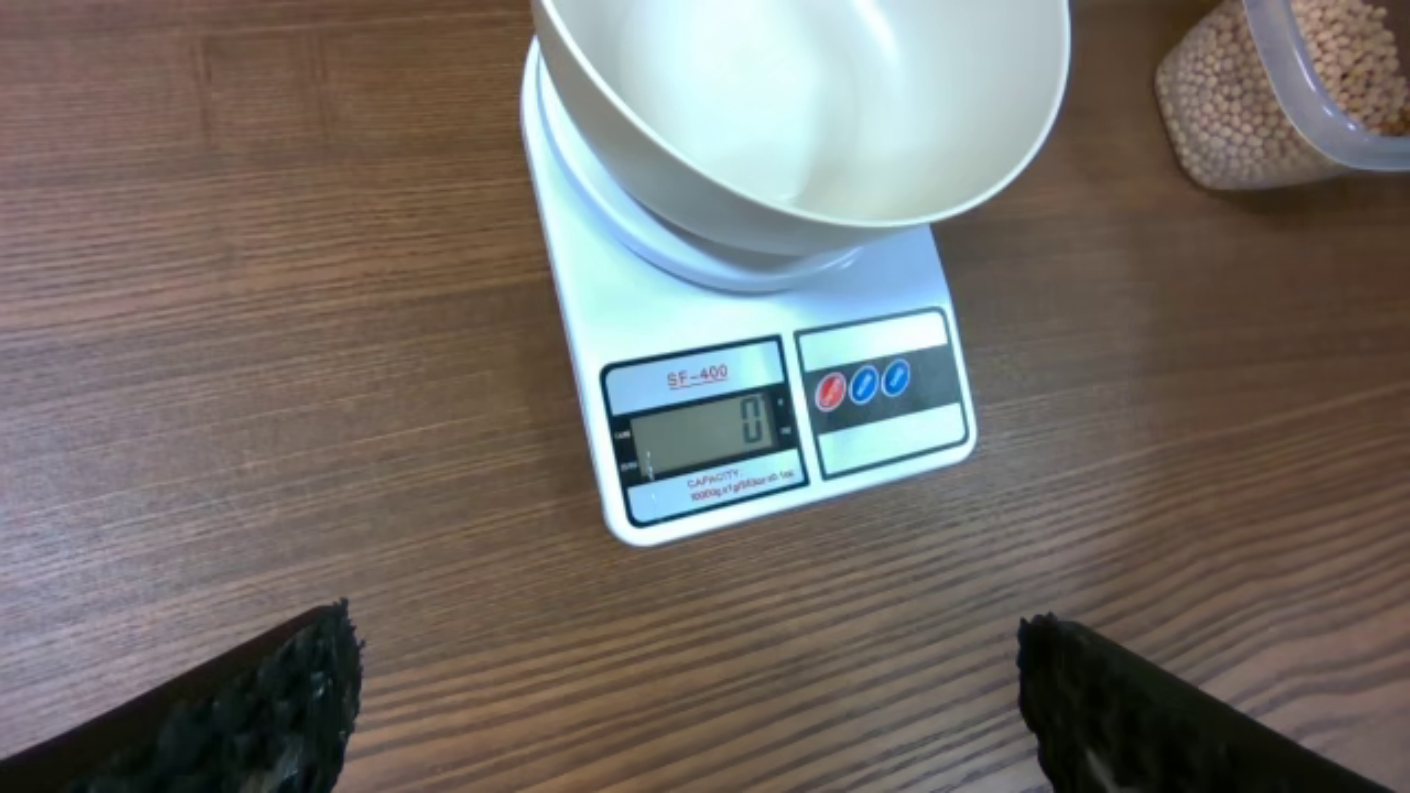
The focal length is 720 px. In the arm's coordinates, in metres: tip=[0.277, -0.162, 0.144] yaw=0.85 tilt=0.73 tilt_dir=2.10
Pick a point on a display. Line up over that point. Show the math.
Display: at (717, 430)
Going straight down, the gripper lands at: (576, 598)
Offset right in the picture ≈ 0.043 m
Offset up in the picture ≈ 0.057 m
Picture right, in the arm's axes = (cos(yaw), sin(yaw)) = (cos(0.85), sin(0.85)) = (0.660, 0.751)
Picture up, in the arm's axes = (-sin(yaw), cos(yaw)) = (-0.751, 0.660)
Move = offset right × picture right + offset up × picture up = 0.043 × (0.660, 0.751) + 0.057 × (-0.751, 0.660) = (-0.014, 0.070) m
Goal = tip + move = (0.277, -0.162) + (-0.014, 0.070) = (0.263, -0.092) m
Distance to move = √((-0.014)² + 0.070²) = 0.071 m
Lined up before the move (within 0.02 m)? 0.071 ≥ 0.02, so no
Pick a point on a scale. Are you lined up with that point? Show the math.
Scale: at (772, 364)
Going straight down, the gripper lands at: (576, 598)
Offset right in the picture ≈ 0.063 m
Offset up in the picture ≈ 0.082 m
Picture right, in the arm's axes = (cos(yaw), sin(yaw)) = (cos(0.85), sin(0.85)) = (0.660, 0.751)
Picture up, in the arm's axes = (-sin(yaw), cos(yaw)) = (-0.751, 0.660)
Move = offset right × picture right + offset up × picture up = 0.063 × (0.660, 0.751) + 0.082 × (-0.751, 0.660) = (-0.020, 0.101) m
Goal = tip + move = (0.277, -0.162) + (-0.020, 0.101) = (0.257, -0.061) m
Distance to move = √((-0.020)² + 0.101²) = 0.103 m
Lined up (within 0.02 m)? 0.103 ≥ 0.02, so no
